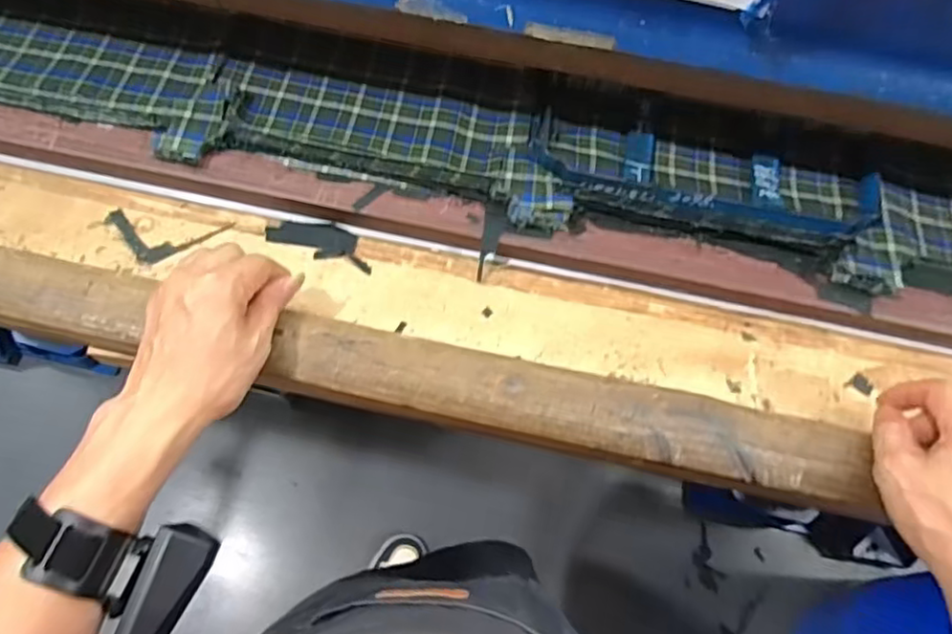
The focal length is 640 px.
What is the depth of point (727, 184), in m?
0.482
